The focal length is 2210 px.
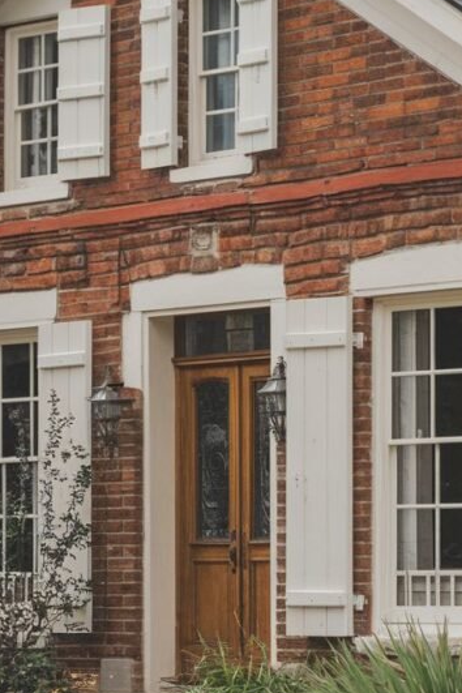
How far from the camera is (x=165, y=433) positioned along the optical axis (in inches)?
627

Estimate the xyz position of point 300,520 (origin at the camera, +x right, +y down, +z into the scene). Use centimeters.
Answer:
(46, 115, 1470)

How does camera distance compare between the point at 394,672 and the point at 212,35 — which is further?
the point at 212,35

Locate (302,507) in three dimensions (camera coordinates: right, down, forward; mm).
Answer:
(472, 1066, 14708)

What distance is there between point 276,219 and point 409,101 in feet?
4.38

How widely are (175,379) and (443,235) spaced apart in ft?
8.97

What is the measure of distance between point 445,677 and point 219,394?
11.3 feet

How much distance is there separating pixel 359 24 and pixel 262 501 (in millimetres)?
3391

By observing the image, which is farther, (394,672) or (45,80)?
(45,80)

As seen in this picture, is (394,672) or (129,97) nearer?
(394,672)

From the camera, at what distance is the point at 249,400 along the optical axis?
15657 mm

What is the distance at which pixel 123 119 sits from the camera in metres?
16.2

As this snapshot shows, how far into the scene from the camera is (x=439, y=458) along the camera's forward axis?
14348mm

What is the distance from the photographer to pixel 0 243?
16.9 metres

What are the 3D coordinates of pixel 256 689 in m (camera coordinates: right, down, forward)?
(0.16, 2.14, 13.84)

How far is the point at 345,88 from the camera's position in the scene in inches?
584

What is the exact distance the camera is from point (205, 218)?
15.5 metres

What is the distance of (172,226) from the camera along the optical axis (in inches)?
620

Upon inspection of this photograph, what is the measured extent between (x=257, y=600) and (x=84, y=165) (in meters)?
3.45

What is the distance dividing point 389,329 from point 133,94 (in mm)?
2914

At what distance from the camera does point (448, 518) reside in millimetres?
14343
